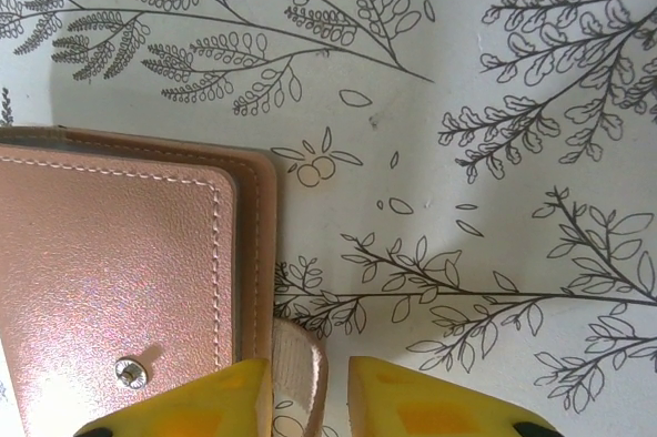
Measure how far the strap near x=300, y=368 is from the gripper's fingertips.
About 1.7 cm.
